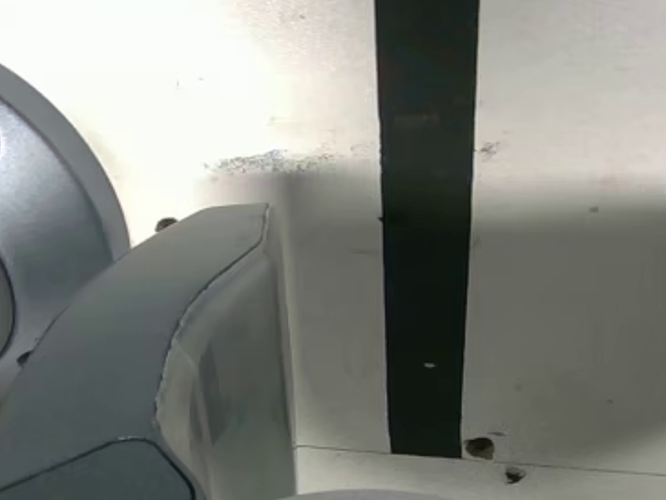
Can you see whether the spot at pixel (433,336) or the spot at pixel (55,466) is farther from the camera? spot at pixel (433,336)
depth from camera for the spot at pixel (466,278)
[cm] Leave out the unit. 17.3
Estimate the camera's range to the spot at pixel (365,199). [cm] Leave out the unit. 16.6
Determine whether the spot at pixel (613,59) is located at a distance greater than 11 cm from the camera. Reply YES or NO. YES
